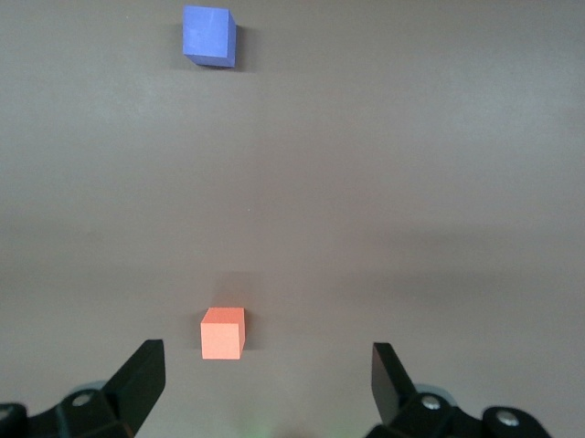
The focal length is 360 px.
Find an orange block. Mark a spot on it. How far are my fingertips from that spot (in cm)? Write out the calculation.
Where the fingertips would meet: at (271, 348), depth ≈ 16.4 cm
Orange block: at (223, 333), depth ≈ 55.5 cm
Ahead = object depth - fingertip depth = 55.5 - 16.4 = 39.1 cm
Right of the fingertips ≈ -10.1 cm
Down from the fingertips ≈ 11.8 cm
Distance = √(ahead² + right² + down²) = √(39.1² + (-10.1)² + 11.8²) = 42.1 cm
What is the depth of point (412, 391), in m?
0.11
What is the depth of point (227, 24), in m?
0.46
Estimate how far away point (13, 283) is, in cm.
59.7
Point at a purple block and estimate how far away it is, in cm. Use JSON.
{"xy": [208, 36], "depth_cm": 46.4}
